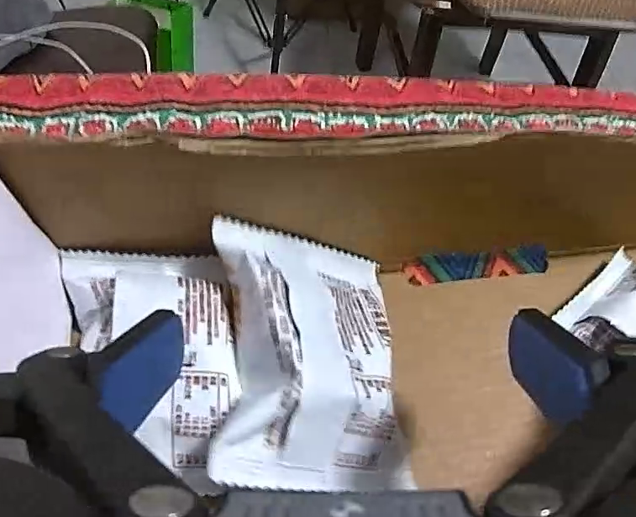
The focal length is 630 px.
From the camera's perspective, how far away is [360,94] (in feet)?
0.868

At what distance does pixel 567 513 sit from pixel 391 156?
123 mm

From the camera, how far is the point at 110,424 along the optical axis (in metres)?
0.079

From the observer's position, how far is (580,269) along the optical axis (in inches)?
8.83

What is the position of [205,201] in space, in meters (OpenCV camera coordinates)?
(-0.032, -0.016, 0.174)

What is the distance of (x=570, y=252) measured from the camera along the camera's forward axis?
22.6 centimetres

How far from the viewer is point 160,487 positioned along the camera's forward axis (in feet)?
0.218

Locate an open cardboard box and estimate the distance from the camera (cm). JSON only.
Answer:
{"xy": [399, 192], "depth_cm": 18.2}

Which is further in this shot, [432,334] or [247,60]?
[247,60]

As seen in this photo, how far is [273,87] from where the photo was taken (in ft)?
0.863

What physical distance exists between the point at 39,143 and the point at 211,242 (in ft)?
0.198

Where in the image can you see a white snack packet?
(305, 362)

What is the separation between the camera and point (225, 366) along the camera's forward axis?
16.7 cm

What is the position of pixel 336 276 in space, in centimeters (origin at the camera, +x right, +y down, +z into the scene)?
(0.5, 0.6, 18.8)

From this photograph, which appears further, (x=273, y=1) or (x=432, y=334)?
(x=273, y=1)

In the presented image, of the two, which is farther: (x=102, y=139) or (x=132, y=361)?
(x=102, y=139)

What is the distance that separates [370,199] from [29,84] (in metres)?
0.167

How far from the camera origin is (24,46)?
0.669 meters

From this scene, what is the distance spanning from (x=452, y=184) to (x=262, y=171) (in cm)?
5.6
